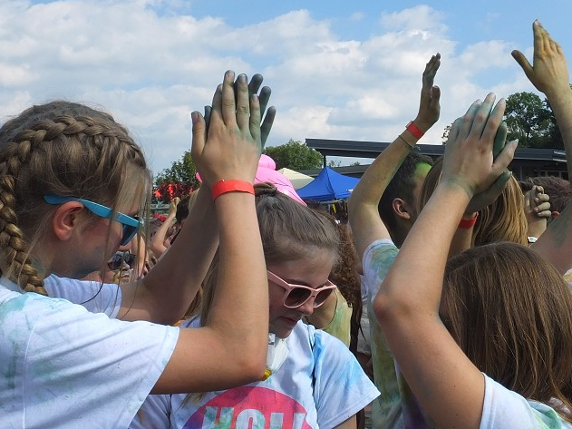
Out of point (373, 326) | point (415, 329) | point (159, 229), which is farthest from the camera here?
point (159, 229)

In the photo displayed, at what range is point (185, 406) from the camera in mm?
2283

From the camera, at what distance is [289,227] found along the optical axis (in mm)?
2418

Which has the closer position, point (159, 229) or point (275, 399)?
point (275, 399)

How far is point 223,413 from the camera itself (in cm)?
226

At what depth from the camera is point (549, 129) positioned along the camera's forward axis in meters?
74.8

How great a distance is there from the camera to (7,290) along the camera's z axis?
1706 millimetres

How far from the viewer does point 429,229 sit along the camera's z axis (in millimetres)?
1681

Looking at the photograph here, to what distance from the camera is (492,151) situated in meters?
1.80

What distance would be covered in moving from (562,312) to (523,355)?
0.15 metres

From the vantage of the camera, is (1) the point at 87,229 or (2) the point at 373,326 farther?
(2) the point at 373,326

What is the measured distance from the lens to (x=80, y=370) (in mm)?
1560

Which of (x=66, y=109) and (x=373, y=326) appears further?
(x=373, y=326)

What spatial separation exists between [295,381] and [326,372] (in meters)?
0.13

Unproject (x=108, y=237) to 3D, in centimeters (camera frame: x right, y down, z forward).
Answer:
(-43, 5, 190)

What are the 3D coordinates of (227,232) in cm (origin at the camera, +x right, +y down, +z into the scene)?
(-13, 4, 168)

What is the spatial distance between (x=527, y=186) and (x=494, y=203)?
3281 mm

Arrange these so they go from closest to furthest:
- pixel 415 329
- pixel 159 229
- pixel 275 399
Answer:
pixel 415 329, pixel 275 399, pixel 159 229

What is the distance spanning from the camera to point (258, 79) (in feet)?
6.18

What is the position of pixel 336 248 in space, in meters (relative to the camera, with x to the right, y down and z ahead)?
(0.17, 0.11, 2.52)

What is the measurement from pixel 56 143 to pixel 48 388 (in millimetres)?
581

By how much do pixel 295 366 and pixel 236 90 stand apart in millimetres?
951

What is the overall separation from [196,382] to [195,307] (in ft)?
5.15
